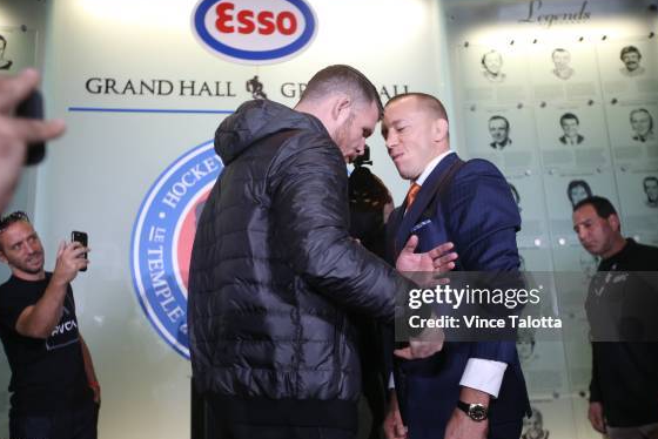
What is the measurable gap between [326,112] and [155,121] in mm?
1791

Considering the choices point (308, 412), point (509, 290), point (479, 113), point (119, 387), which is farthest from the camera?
point (479, 113)

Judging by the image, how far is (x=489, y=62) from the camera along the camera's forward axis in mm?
3518

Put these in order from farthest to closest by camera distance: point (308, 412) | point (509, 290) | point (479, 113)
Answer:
point (479, 113) → point (509, 290) → point (308, 412)

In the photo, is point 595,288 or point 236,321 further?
point 595,288

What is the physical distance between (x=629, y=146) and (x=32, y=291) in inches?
132

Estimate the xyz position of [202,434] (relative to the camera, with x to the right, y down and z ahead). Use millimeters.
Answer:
(-542, 925, 2421)

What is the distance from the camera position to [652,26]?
355 centimetres

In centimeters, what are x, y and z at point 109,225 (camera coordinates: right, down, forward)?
(-117, 3, 303)

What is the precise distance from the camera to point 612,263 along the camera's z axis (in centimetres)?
304

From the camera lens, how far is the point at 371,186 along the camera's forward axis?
9.78ft

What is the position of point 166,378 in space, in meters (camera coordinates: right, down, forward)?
(-0.84, 0.82, 2.92)

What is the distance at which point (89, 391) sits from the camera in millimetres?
2707

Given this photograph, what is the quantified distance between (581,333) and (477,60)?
5.74ft

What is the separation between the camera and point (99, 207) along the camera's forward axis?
303 cm

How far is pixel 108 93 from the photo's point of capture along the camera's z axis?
3.17 metres

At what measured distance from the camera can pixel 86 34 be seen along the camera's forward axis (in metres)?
3.22

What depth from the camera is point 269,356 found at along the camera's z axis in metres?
1.29

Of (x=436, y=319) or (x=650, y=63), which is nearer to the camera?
(x=436, y=319)

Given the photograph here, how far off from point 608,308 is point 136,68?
2.86 m

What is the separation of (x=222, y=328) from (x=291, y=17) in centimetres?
250

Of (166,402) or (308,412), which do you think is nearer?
(308,412)

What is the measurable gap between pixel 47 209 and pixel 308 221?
7.35 feet
